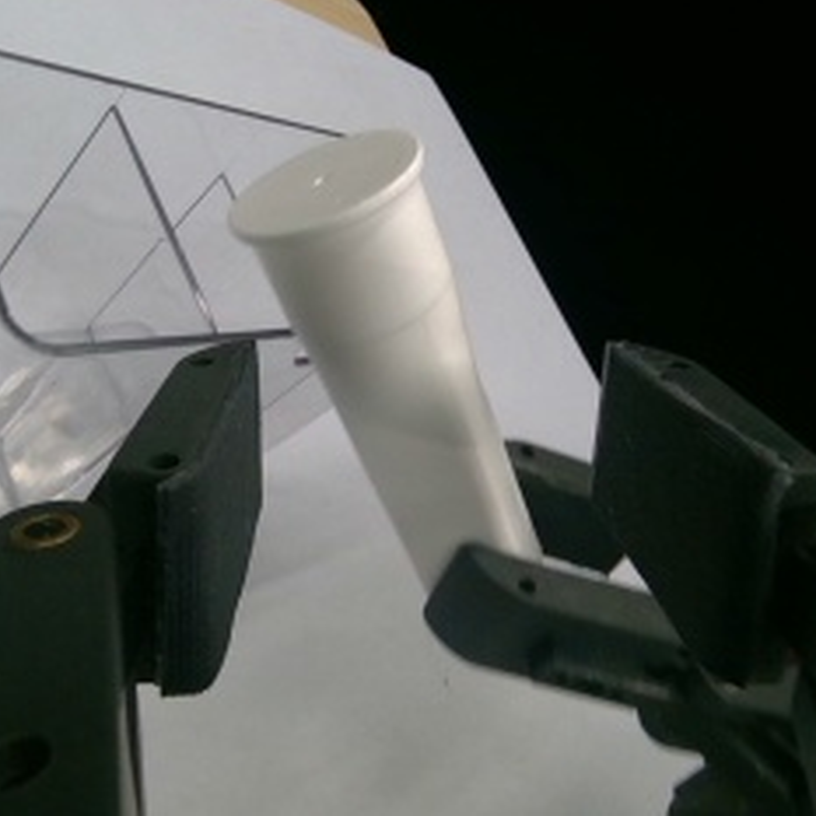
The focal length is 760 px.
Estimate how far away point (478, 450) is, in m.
0.121
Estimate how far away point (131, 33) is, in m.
0.341
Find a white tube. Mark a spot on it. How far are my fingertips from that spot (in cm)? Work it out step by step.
Where the fingertips would meet: at (446, 409), depth ≈ 11.2 cm
White tube: at (334, 218), depth ≈ 9.1 cm
Forward = object depth - fingertip depth = 9.1 - 11.2 = -2.1 cm
Right of the fingertips ≈ -1.5 cm
Down from the fingertips ≈ -2.3 cm
Straight-line distance = sqrt(forward^2 + right^2 + down^2) = sqrt((-2.1)^2 + (-1.5)^2 + (-2.3)^2) = 3.5 cm
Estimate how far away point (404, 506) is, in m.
0.127
